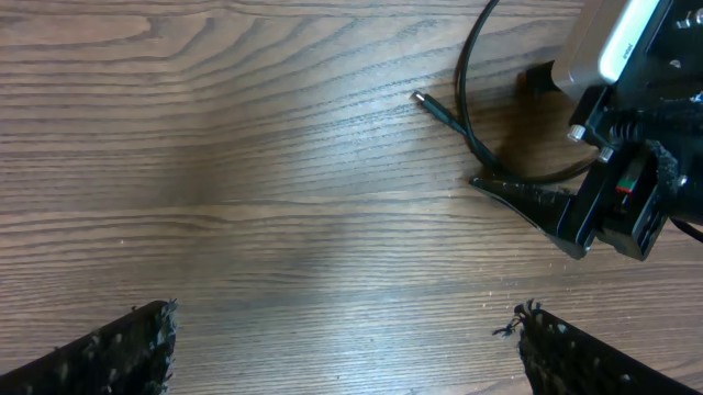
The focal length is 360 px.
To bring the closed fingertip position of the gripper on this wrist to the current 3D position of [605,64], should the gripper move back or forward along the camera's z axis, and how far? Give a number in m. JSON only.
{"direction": "forward", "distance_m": 0.032}

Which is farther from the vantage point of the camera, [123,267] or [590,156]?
[590,156]

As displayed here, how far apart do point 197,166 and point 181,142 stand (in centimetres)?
1.9

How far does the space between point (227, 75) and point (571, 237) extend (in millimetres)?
224

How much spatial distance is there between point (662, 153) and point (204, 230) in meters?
0.26

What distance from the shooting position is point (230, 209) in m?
0.25

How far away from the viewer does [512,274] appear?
0.28 m

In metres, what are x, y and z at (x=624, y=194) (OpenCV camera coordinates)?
(0.129, -0.002, 0.168)

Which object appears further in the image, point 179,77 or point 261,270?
point 261,270

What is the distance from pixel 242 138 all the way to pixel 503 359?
27.0 centimetres

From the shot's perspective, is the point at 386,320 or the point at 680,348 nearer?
the point at 386,320

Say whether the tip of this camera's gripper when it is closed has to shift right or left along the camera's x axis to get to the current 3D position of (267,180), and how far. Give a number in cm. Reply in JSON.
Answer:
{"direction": "left", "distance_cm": 5.9}

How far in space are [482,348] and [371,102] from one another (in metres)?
0.21

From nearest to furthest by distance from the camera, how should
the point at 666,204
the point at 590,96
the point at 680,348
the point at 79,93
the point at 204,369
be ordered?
the point at 590,96
the point at 666,204
the point at 79,93
the point at 204,369
the point at 680,348

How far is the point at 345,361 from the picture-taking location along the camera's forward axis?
0.28 metres

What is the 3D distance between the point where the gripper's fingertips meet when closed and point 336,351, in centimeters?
19.9

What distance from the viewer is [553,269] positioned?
11.24 inches

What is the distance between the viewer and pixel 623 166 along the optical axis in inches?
6.69

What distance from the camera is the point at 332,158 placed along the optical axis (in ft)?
0.82

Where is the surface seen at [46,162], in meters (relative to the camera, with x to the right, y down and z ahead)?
(-0.201, -0.023, 0.231)

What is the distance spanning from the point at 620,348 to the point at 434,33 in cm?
30.6

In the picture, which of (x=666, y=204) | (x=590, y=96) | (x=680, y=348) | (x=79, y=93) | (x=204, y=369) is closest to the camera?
(x=590, y=96)

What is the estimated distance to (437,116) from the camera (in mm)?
253

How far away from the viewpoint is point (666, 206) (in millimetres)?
170

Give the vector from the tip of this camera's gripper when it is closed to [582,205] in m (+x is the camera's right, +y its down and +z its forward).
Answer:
(0.114, -0.030, 0.079)

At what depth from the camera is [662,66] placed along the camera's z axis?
12.6cm

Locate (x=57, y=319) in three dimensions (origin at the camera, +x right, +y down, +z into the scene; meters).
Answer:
(-0.207, 0.085, 0.247)
